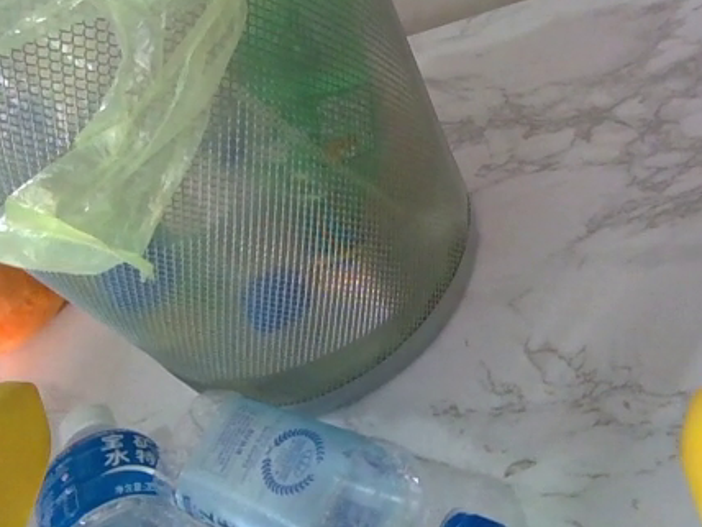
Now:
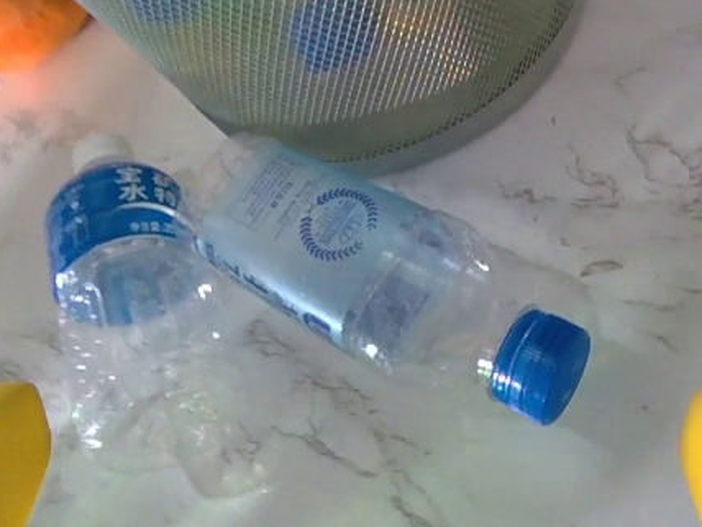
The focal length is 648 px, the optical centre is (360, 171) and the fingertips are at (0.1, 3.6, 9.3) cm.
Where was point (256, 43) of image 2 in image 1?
[214, 319]
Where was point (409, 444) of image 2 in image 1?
out of view
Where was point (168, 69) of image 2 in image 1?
[143, 345]
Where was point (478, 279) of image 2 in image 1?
[416, 492]
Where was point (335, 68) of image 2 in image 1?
[278, 329]
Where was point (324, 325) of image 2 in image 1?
out of view
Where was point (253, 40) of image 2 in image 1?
[211, 317]
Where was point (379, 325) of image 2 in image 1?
out of view
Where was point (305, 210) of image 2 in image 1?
[265, 453]
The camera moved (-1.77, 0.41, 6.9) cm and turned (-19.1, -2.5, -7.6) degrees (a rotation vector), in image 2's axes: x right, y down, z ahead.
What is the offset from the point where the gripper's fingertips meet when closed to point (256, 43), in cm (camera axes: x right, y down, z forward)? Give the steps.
Same point in image 1: (214, 319)
Lens distortion: small
Without the rotation = (214, 319) rotated by (19.1, 2.5, 7.6) degrees = (242, 82)
Disparity in y = 82 − 43 = 39 px
Pixels from centre = 82 − 171 = -89 px
Depth = (focal length × move down − pixels from centre × move ahead) ÷ disparity = (648 × 0.41 − (-89) × 6.9) ÷ 39 = (265.68 − (-614.1)) ÷ 39 = 879.78 ÷ 39 = 22.6 cm
Right of the camera = (x − centre x) × depth ÷ focal length = (256 − 360) × 22.6 ÷ 648 = -3.6 cm
Down from the camera = (y − centre y) × depth ÷ focal length = (43 − 171) × 22.6 ÷ 648 = -4.5 cm
From the fingertips = (right, down, depth) − fingertips = (-3.6, -4.5, 22.6) − (0.1, 3.6, 9.3) = (-3.7, -8.1, 13.3) cm
Is that point where the fingertips would close? no
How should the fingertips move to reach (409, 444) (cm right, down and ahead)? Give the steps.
Same point in image 1: out of view, so can't triangulate
Estimated depth ≈ 23.2 cm
Right of the camera = (x − centre x) × depth ÷ focal length = (409 − 360) × 23.2 ÷ 648 = 1.8 cm
Down from the camera = (y − centre y) × depth ÷ focal length = (444 − 171) × 23.2 ÷ 648 = 9.8 cm
From the fingertips = (right, down, depth) − fingertips = (1.8, 9.8, 23.2) − (0.1, 3.6, 9.3) = (1.7, 6.2, 13.9) cm
Is that point where the fingertips would close? no
